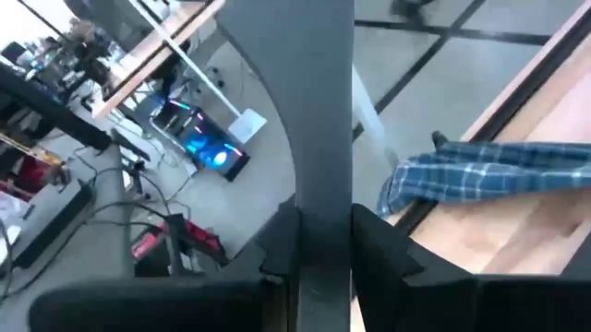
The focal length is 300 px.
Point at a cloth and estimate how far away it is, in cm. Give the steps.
Pixel: (473, 171)
Opposite edges: (479, 143), (487, 199)
Size in pixels = √((487 - 479)² + (199 - 143)²) = 57 px
Actual size ≈ 8.2 cm
Distance = focal length · actual size / size in pixels = 300 · 8.2 / 57 = 43.2 cm
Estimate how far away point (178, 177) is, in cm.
250.0
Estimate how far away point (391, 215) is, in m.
0.481
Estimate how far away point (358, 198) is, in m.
1.537
